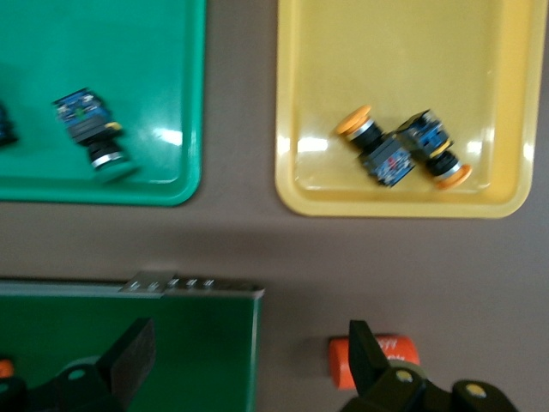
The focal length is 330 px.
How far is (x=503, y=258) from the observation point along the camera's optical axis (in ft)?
1.221

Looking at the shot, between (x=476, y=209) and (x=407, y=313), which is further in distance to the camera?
(x=407, y=313)

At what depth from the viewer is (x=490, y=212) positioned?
34.1 centimetres

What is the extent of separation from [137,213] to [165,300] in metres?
0.105

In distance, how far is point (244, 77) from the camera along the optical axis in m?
0.328

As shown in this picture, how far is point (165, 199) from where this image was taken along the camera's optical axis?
305mm

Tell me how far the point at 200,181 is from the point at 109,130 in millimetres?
92

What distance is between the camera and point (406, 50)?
0.343 metres

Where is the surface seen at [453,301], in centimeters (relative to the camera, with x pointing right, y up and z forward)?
(19.8, -10.6, 36.9)

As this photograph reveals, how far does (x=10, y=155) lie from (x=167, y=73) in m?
0.166

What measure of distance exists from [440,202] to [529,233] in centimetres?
12.9

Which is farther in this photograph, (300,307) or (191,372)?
(300,307)

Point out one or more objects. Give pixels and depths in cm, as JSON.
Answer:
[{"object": "yellow tray", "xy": [403, 51], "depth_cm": 34.3}, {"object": "green tray", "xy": [129, 51], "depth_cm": 31.5}, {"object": "long dark-green conveyor belt", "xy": [197, 339], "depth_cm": 27.1}]

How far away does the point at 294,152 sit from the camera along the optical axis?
33.4cm

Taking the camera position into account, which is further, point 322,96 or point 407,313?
point 407,313

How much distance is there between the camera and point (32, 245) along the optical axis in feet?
1.043

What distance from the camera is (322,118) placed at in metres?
0.339

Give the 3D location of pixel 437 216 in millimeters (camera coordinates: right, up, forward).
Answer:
(164, -9, 339)
